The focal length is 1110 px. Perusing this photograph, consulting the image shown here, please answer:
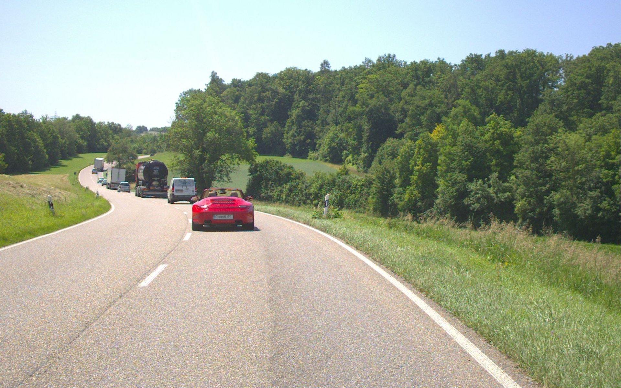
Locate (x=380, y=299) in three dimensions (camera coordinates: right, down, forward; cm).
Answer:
(91, 137, 1403)

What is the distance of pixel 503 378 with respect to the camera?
8.46 metres

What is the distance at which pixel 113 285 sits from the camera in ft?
51.7

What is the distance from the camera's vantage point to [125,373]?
855 centimetres

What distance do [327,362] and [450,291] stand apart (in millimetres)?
4871

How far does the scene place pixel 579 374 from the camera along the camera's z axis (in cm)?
780

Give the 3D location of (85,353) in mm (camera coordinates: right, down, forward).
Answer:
(-1927, 1403, 9560)

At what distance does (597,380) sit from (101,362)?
13.3 ft

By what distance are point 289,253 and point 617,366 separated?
1416 centimetres

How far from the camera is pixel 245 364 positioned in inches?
355

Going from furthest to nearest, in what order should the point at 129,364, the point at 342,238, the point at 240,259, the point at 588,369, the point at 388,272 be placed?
the point at 342,238 → the point at 240,259 → the point at 388,272 → the point at 129,364 → the point at 588,369

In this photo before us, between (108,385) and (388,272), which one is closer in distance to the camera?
(108,385)

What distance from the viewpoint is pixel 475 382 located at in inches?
332

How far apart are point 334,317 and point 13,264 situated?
9.19 meters

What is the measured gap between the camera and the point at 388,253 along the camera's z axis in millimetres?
21200

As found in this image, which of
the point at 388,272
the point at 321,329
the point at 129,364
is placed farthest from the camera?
the point at 388,272

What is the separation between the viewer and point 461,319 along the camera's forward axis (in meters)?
12.0

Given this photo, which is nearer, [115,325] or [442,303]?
[115,325]

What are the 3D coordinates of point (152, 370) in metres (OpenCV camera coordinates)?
(-1.23, 1.41, 8.75)

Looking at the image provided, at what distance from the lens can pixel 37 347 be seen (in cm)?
991

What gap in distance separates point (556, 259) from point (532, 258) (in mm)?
1369

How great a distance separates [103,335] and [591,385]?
5045 mm

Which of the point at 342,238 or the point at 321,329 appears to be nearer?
the point at 321,329
